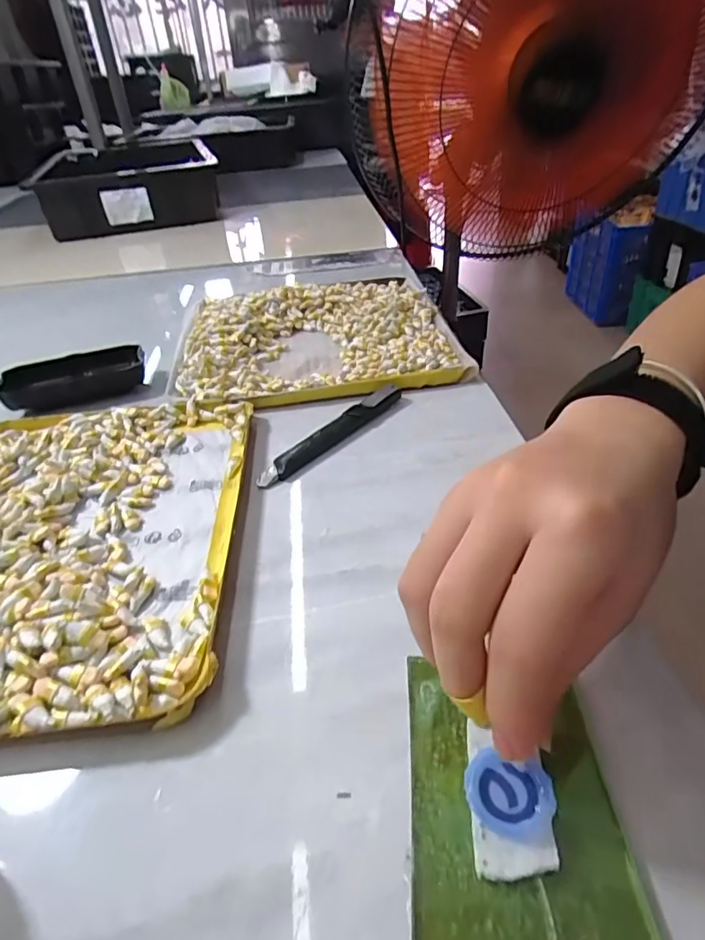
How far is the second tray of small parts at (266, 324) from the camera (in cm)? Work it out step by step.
Endpoints: (172, 381), (456, 345)
Actual size ≈ 25.8 cm
Size in the image = sqrt((456 - 172)^2 + (381 - 345)^2) = 286 px
Focal length ≈ 530 px
Depth = focal length * actual size / size in the image = 530 * 25.8 / 286 = 47.8 cm
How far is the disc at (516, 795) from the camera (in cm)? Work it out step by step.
Endpoints: (493, 748), (494, 833)
Actual size ≈ 2.8 cm
Size in the image = sqrt((494 - 493)^2 + (833 - 748)^2) = 85 px
Depth = focal length * actual size / size in the image = 530 * 2.8 / 85 = 17.5 cm
